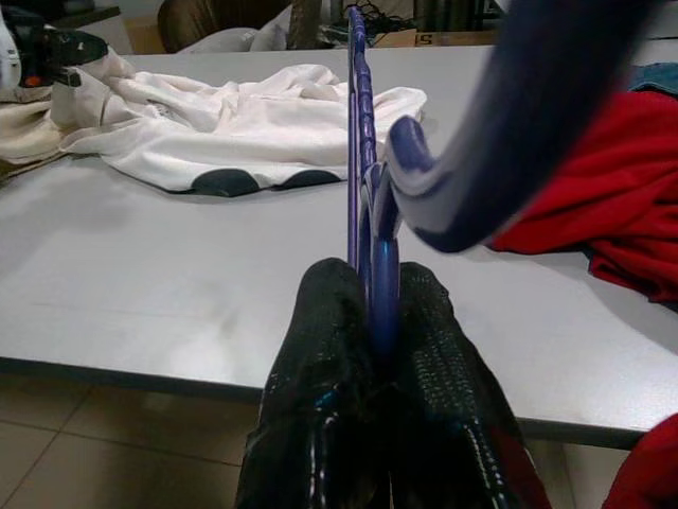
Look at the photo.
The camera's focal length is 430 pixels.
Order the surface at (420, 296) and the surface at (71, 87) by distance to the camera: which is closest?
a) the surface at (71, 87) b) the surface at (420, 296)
b)

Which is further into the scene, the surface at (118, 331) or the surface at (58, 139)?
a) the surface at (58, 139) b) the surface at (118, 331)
a)

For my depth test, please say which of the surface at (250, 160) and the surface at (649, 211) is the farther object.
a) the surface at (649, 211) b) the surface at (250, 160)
b)

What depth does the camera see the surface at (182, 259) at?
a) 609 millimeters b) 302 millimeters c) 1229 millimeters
b)

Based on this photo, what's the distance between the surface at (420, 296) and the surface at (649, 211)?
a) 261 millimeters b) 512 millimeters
a)

